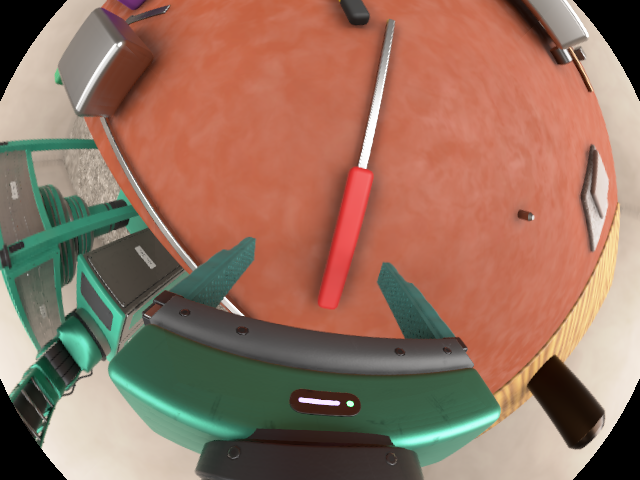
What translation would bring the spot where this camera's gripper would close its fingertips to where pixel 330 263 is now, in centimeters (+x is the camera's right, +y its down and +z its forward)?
(1.4, 0.6, 3.6)

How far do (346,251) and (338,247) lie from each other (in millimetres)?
10

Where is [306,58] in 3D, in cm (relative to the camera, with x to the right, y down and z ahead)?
(-1.7, -22.8, 19.5)

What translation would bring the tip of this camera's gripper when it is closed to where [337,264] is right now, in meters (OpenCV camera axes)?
(0.022, 0.007, 0.034)

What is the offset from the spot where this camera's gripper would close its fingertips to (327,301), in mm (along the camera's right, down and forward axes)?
(11, 56, 48)

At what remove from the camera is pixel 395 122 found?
217 millimetres

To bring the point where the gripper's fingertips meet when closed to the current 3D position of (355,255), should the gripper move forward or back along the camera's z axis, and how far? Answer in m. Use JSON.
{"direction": "forward", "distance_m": 0.057}

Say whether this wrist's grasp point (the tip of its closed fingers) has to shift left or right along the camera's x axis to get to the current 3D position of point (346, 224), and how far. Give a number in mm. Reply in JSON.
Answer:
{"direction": "right", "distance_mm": 31}

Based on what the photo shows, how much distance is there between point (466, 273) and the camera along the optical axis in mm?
271

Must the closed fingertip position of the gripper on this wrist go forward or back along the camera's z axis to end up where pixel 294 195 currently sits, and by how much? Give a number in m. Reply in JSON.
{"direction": "forward", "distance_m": 0.037}

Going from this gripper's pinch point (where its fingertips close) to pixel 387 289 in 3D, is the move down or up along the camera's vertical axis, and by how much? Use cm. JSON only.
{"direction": "down", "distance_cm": 2.3}

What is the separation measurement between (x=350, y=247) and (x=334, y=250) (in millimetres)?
19

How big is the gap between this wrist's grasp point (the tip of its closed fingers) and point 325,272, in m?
0.048

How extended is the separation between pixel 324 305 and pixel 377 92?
0.270 metres

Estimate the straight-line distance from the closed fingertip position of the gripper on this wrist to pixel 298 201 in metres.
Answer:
0.081

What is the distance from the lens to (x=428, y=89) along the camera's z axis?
0.201m

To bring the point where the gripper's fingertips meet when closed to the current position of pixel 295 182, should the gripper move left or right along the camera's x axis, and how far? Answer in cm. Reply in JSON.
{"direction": "left", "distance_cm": 2.7}

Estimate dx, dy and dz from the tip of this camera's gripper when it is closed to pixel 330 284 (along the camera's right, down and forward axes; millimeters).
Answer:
(14, 32, 42)

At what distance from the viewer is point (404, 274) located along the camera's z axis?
10.66 inches

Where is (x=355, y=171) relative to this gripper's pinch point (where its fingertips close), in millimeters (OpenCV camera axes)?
(40, -94, 7)
